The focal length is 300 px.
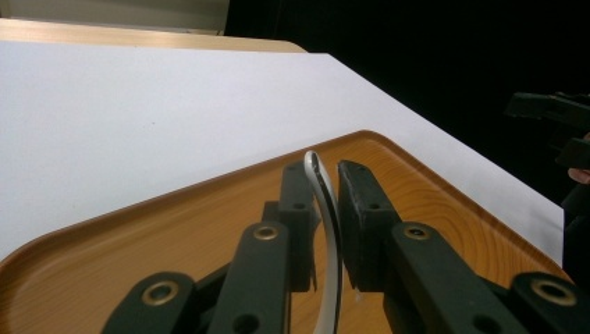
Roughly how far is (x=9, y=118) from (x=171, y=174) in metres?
0.12

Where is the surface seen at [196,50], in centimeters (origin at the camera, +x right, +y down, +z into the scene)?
(-13.4, -15.8, 40.8)

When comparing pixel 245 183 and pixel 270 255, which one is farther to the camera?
pixel 245 183

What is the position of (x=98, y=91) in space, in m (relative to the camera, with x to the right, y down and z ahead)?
(-0.175, -0.068, 0.267)

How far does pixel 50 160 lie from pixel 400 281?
225 mm

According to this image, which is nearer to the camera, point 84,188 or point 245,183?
point 84,188

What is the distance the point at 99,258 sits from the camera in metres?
0.16

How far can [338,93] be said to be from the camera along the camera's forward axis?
48.3 centimetres

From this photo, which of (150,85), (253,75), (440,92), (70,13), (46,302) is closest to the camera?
(46,302)

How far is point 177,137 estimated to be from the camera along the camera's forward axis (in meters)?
0.26

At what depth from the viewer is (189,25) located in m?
1.56

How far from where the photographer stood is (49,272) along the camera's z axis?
14.3 cm

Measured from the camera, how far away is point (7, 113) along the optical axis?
21.1 centimetres

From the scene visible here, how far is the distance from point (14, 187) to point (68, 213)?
35mm

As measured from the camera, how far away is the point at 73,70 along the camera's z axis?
10.88 inches

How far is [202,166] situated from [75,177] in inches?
3.31

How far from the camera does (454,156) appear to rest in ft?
1.52
